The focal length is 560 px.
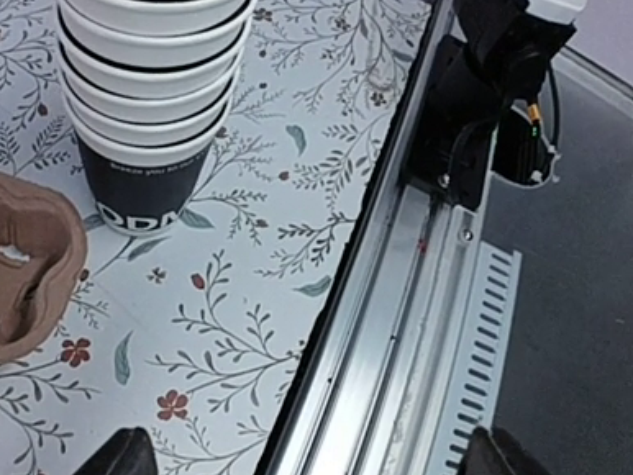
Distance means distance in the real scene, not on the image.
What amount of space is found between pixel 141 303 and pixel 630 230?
0.444 meters

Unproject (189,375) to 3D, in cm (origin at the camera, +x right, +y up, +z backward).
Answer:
(-7.3, -8.1, -31.2)

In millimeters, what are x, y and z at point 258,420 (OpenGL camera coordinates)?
(-33, -107, -313)

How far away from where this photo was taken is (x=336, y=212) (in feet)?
1.300

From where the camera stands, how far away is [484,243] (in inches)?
16.64

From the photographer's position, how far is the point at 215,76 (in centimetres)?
22.3

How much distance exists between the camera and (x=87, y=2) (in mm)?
173

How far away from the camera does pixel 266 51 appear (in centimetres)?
44.9

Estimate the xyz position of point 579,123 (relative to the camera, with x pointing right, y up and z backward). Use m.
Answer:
(0.280, 0.115, -0.539)

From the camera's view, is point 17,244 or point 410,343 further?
point 410,343

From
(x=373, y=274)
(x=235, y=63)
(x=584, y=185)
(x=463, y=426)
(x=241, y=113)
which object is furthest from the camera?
(x=584, y=185)

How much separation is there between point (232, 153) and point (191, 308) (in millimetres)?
121

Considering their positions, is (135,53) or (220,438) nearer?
(135,53)

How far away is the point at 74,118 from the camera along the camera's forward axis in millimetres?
242

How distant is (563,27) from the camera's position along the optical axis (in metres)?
0.344

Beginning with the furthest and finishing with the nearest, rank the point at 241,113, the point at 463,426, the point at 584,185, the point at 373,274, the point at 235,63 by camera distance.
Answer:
the point at 584,185, the point at 241,113, the point at 373,274, the point at 463,426, the point at 235,63

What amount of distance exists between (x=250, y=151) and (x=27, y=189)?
165 millimetres

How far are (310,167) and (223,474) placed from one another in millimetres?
222

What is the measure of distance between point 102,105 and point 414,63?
36.6 centimetres

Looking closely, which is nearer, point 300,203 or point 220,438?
point 220,438

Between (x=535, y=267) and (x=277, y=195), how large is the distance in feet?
0.702

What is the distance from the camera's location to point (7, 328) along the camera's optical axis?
0.286 m

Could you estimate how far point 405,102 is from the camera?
1.588 ft
